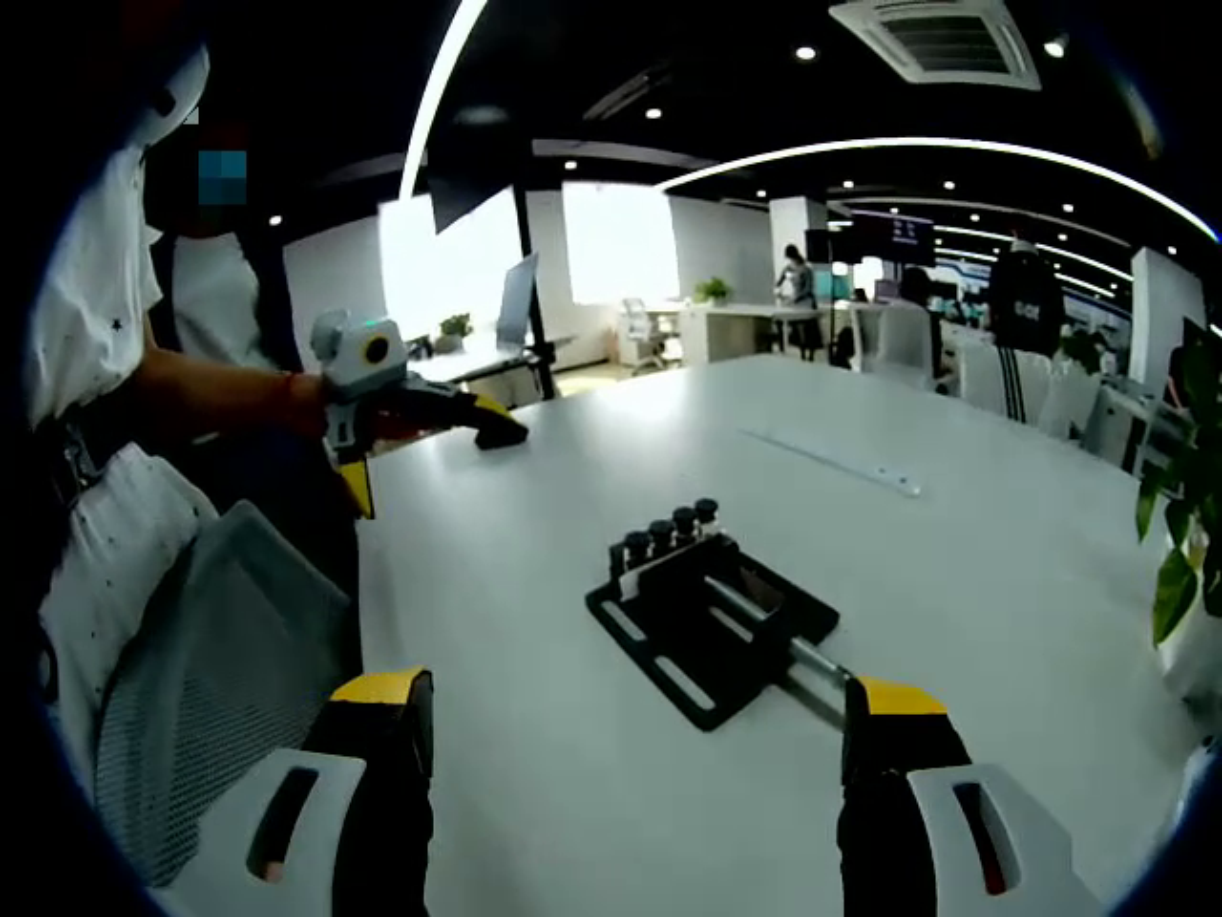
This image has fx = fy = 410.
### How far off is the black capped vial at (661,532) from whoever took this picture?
0.29 m

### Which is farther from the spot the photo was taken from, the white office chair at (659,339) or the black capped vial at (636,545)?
the white office chair

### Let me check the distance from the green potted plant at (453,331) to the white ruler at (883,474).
3.29 m

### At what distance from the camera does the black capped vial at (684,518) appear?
0.30 m

